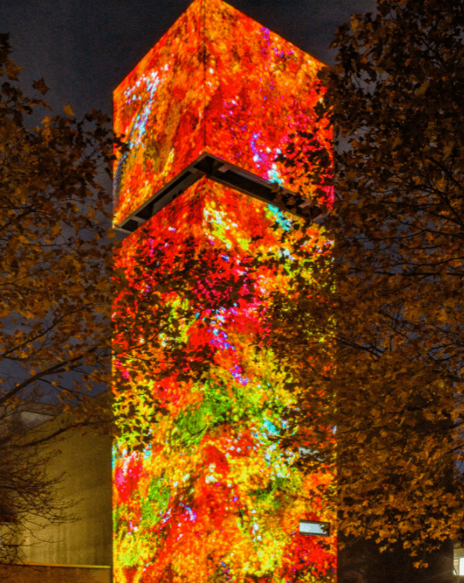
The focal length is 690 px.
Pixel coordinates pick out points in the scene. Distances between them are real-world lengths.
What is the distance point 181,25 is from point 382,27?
52.8ft

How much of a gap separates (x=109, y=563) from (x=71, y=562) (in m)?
4.28

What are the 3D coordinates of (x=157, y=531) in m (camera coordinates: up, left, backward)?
(-7.13, 2.21, -20.20)

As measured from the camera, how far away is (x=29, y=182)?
9.32 metres

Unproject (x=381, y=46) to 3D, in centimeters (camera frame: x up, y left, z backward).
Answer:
(366, -223, -1044)

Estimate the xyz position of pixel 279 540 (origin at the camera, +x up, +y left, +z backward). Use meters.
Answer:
(-7.11, -1.35, -19.52)

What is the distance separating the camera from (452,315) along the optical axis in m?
11.4

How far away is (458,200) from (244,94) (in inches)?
547

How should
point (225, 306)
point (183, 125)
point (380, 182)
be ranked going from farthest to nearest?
point (183, 125), point (225, 306), point (380, 182)

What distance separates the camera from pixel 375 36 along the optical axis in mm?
10197

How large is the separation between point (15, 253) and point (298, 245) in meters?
5.18

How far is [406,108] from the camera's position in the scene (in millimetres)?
9880

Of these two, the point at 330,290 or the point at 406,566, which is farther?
the point at 406,566

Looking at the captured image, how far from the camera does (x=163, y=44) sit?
2576 centimetres

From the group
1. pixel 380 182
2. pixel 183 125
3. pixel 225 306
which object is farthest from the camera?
pixel 183 125

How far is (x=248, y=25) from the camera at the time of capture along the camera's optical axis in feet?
81.2

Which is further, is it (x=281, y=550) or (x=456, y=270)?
(x=281, y=550)

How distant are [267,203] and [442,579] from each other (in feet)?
51.4

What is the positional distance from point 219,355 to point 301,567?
21.6 ft

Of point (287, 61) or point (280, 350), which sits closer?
point (280, 350)

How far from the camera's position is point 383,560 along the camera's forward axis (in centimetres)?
2365

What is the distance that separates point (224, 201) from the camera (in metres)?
22.0

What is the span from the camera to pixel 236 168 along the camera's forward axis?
2225cm
